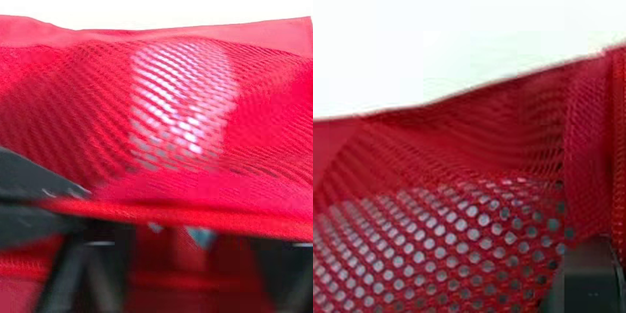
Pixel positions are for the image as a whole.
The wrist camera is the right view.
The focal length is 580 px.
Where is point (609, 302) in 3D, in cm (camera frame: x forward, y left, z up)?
(6.7, -1.7, -1.8)

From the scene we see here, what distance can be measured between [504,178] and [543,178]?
0.013 meters

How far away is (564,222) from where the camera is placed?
13.0 centimetres

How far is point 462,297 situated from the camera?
0.136m

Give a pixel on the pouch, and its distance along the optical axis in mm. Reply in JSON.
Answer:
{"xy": [387, 284], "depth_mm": 150}

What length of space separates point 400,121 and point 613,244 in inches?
5.41

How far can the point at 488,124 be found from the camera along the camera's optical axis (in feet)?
0.627

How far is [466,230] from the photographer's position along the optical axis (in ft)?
0.490

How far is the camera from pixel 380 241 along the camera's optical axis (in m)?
0.161

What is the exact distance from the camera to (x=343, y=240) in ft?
0.555

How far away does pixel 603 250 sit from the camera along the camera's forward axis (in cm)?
8.8

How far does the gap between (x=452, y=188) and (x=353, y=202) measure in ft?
0.120

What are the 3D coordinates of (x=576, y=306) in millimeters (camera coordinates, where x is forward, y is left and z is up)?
(66, -13, -18)

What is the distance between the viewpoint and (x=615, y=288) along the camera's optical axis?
0.069m
